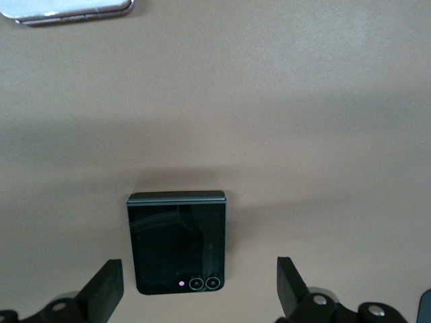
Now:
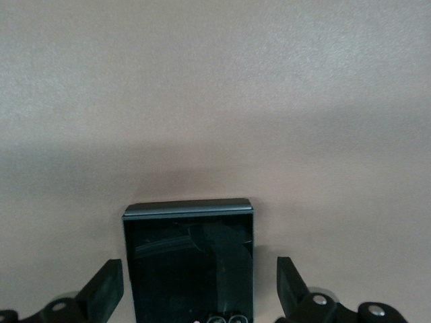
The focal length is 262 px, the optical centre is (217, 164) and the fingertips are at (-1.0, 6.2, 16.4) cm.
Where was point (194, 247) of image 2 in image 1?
[181, 223]
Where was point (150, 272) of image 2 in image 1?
[147, 244]
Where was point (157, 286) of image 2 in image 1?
[153, 255]
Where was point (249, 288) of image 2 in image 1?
[222, 256]
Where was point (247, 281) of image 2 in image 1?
[220, 251]
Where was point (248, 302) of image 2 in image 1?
[220, 267]
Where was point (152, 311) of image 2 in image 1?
[148, 274]
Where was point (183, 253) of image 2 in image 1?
[172, 230]
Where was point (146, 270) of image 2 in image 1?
[144, 243]
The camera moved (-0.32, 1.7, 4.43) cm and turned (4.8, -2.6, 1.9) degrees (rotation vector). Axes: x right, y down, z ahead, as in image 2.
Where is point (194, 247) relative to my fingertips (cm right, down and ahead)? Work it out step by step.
Same point in image 1: (181, 223)
Lens distortion: small
Without the rotation = (181, 223) rotated by (-4.8, 2.6, -1.9) degrees = (195, 247)
Disparity in x = 195 - 194 = 1 px, too small to triangulate
Estimated depth ≈ 14.6 cm
Right of the camera = (x - centre x) · depth / focal length = (194 - 217) · 14.6 / 262 = -1.3 cm
Down from the camera = (y - centre y) · depth / focal length = (247 - 164) · 14.6 / 262 = 4.6 cm
Offset = (right, down, depth) - fingertips = (-1.3, 4.6, 14.6) - (-1.0, 6.2, 16.4) = (-0.3, -1.6, -1.8) cm
If I closed now, would that point be between the fingertips? maybe
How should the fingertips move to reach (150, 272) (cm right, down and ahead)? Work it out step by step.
Same point in image 1: (147, 244)
Lens distortion: small
Without the rotation = (147, 244) rotated by (-4.8, 2.6, -1.9) degrees = (161, 270)
Disparity in x = 161 - 150 = 11 px
Pixels from centre = 161 - 217 = -56 px
Depth = (focal length · move right - pixels from centre · move ahead) / disparity = (262 · (-0.32) - (-56) · 4.43) / 11 = (-83.84 - (-248.08)) / 11 = 164.24 / 11 = 14.9 cm
Right of the camera = (x - centre x) · depth / focal length = (150 - 217) · 14.9 / 262 = -3.8 cm
Down from the camera = (y - centre y) · depth / focal length = (272 - 164) · 14.9 / 262 = 6.1 cm
Offset = (right, down, depth) - fingertips = (-3.8, 6.1, 14.9) - (-1.0, 6.2, 16.4) = (-2.8, -0.1, -1.5) cm
If I closed now, would that point be between the fingertips? maybe
